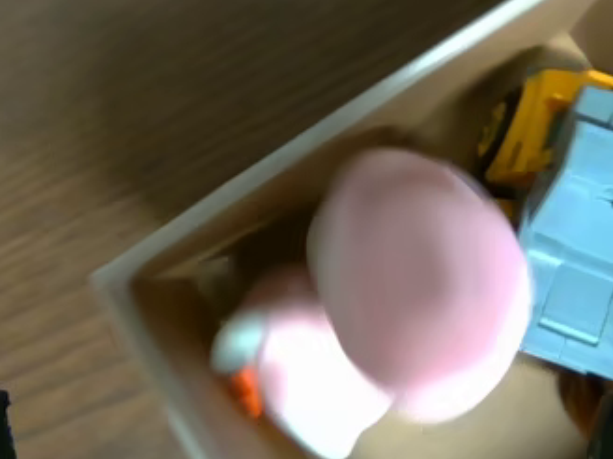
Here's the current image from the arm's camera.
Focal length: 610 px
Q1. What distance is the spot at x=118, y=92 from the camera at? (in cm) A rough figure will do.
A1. Depth: 25 cm.

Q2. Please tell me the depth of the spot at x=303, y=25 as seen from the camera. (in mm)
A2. Maybe 248 mm.

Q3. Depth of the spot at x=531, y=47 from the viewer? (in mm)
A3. 224 mm, roughly.

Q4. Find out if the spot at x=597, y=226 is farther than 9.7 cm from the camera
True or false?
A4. True

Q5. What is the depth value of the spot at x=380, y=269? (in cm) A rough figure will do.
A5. 15 cm or so.

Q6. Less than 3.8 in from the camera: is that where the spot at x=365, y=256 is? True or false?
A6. False

